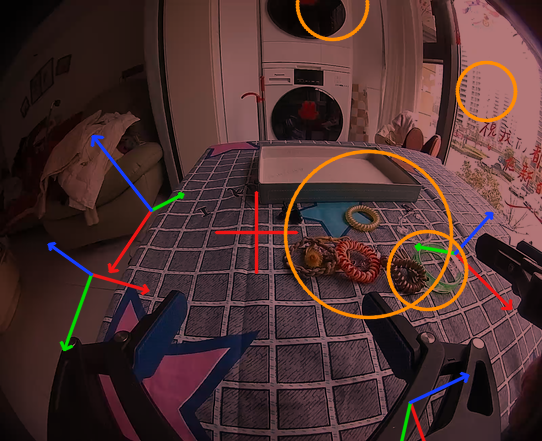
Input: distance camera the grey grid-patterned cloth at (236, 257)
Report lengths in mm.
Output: 234
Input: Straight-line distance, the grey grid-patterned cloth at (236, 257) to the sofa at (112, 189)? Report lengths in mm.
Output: 937
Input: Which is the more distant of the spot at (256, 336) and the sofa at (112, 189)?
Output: sofa at (112, 189)
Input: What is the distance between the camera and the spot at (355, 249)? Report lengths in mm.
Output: 222
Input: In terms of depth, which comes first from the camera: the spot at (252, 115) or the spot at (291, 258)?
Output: spot at (291, 258)
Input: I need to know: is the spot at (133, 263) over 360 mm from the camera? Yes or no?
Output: no
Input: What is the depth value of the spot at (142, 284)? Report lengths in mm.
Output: 204
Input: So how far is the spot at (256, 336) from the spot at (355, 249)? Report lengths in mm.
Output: 140
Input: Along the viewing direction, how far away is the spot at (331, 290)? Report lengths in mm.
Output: 195
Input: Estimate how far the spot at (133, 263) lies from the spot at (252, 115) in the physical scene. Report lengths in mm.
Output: 1309
